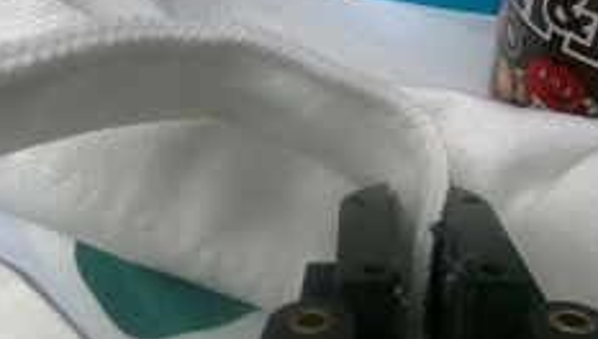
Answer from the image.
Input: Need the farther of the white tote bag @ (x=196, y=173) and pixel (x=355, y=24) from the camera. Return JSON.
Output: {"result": "pixel (x=355, y=24)"}
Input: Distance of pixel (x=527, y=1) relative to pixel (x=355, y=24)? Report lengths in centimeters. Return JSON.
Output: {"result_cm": 7.4}
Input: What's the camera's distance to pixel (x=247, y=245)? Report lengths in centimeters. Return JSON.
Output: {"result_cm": 10.8}
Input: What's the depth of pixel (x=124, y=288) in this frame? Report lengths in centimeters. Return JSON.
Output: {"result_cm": 11.7}
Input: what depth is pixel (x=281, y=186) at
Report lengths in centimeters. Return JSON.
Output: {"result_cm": 10.8}
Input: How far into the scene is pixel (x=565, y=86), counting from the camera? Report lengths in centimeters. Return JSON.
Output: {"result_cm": 10.8}
